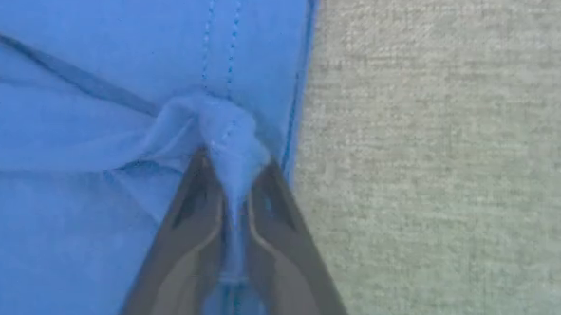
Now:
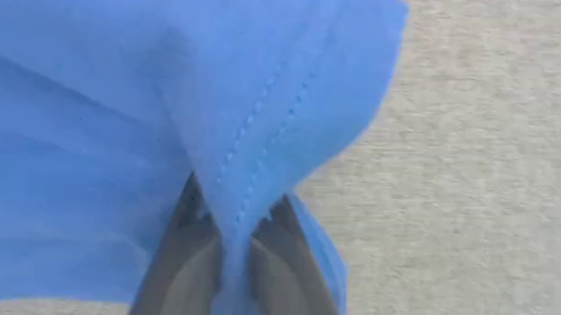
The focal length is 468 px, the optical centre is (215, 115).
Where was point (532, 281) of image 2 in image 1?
out of view
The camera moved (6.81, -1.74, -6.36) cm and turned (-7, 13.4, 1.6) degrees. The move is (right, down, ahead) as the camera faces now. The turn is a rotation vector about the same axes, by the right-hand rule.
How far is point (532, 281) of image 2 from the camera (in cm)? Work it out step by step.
Match in image 1: out of view, so can't triangulate
Depth ≈ 15.8 cm
